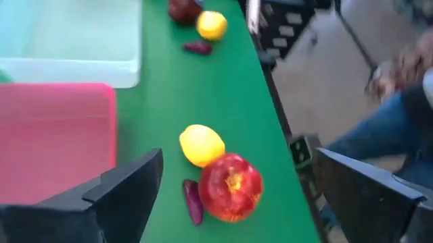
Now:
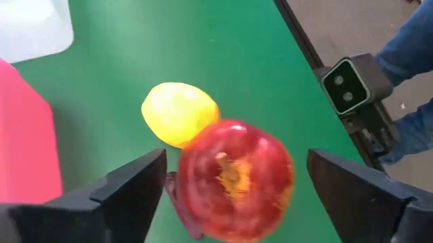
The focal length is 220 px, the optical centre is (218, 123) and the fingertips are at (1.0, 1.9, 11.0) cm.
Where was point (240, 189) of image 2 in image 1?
[235, 189]
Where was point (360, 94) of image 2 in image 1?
[307, 158]
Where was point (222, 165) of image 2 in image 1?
[230, 173]
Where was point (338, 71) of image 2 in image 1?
[298, 141]
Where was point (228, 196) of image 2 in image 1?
[229, 190]
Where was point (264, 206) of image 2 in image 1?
[246, 199]
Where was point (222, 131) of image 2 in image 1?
[230, 158]
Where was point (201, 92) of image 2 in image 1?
[216, 134]
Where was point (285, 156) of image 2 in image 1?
[260, 178]
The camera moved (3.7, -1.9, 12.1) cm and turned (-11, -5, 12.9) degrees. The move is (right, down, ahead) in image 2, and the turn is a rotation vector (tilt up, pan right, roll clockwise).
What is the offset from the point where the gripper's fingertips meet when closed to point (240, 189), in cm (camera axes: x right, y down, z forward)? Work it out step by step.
Same point in image 1: (235, 189)
Lens distortion: small
With the camera's turn undone = (235, 189) rotated by (11, 5, -12.9) degrees = (263, 138)
Shift in y = 138 - 189 = -51 px
Pixels from centre = 138 - 123 = 15 px
Depth = (focal length * move down - pixels from centre * move ahead) / shift = (220 * (-1.9) - 15 * 12.1) / (-51) = (-418 - 181.5) / (-51) = -599.5 / (-51) = 11.8 cm
Right of the camera = (x - centre x) * depth / focal length = (240 - 218) * 11.8 / 220 = 1.2 cm
Down from the camera = (y - centre y) * depth / focal length = (189 - 123) * 11.8 / 220 = 3.5 cm
From the fingertips = (right, down, depth) - fingertips = (1.2, 3.5, 11.8) - (1.0, 1.9, 11.0) = (0.2, 1.6, 0.8) cm
Between the fingers? no
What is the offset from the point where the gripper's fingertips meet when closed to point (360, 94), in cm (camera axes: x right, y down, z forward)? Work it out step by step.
Same point in image 1: (307, 158)
Lens distortion: small
With the camera's turn undone = (307, 158) rotated by (11, 5, -12.9) degrees = (331, 93)
Shift in x = 331 - 360 = -29 px
Pixels from centre = 331 - 218 = 113 px
Depth = (focal length * move right - pixels from centre * move ahead) / shift = (220 * 3.7 - 113 * 12.1) / (-29) = (814 - 1367.3) / (-29) = -553.3 / (-29) = 19.1 cm
Right of the camera = (x - centre x) * depth / focal length = (360 - 218) * 19.1 / 220 = 12.3 cm
Down from the camera = (y - centre y) * depth / focal length = (94 - 123) * 19.1 / 220 = -2.5 cm
From the fingertips = (right, down, depth) - fingertips = (12.3, -2.5, 19.1) - (1.0, 1.9, 11.0) = (11.3, -4.4, 8.1) cm
Between the fingers? no
